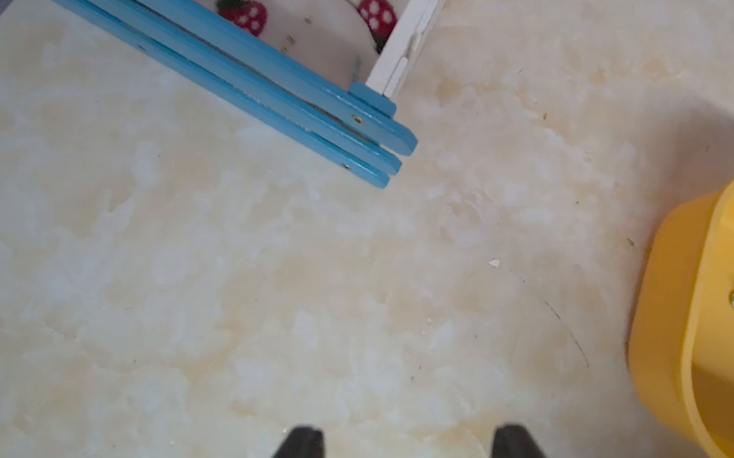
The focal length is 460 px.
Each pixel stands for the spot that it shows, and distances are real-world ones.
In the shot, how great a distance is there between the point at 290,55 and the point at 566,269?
0.697ft

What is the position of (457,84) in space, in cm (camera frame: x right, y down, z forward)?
(6.2, -9.2, 30.4)

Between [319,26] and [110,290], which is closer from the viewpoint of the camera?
[319,26]

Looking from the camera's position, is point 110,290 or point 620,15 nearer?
point 110,290

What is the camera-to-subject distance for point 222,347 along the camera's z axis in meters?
0.273

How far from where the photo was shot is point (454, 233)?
11.59 inches

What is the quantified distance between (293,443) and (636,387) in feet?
0.882

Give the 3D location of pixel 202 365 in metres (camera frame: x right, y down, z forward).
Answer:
(-0.089, 0.069, 0.271)

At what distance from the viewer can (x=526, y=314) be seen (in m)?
0.295

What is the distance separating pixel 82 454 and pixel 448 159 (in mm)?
253

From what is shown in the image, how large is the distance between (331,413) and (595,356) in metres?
0.170

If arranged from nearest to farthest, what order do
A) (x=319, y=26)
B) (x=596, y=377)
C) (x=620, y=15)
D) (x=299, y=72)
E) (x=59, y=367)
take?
(x=299, y=72)
(x=319, y=26)
(x=59, y=367)
(x=596, y=377)
(x=620, y=15)

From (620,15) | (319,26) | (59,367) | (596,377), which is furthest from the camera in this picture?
(620,15)

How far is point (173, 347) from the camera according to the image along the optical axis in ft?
0.888

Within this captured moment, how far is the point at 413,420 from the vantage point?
281mm

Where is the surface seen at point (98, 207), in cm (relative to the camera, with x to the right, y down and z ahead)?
(-14.9, -1.3, 27.3)

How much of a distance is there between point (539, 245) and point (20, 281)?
30.0 centimetres

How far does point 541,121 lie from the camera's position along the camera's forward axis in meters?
0.308

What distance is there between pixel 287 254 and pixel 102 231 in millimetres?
102

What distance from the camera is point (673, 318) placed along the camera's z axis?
25.0 cm

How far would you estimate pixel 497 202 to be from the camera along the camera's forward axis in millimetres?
299

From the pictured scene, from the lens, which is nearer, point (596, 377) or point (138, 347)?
point (138, 347)

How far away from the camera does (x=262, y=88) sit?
0.230 metres
